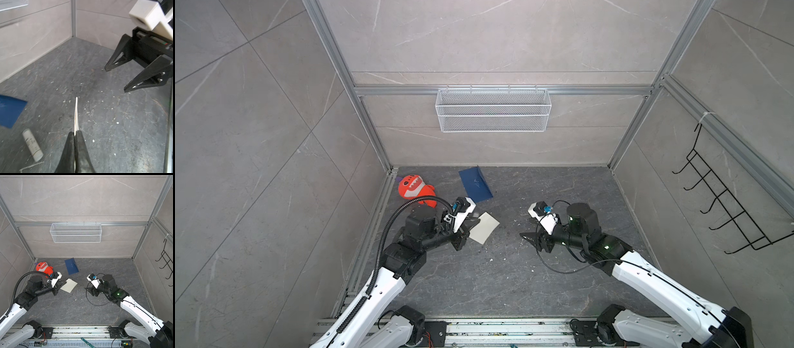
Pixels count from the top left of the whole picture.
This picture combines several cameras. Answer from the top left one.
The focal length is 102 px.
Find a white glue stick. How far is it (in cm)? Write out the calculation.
Location: (33, 145)
Edge pixels: (25, 129), (39, 159)
Apparent span = √((39 - 25)² + (159 - 129)²) = 33 px
Real span ≈ 10.0 cm
Depth = focal length × real span / apparent span = 102 × 10.0 / 33 = 30.9 cm
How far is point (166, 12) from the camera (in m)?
0.13
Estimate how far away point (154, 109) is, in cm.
41.4
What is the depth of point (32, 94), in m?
0.47
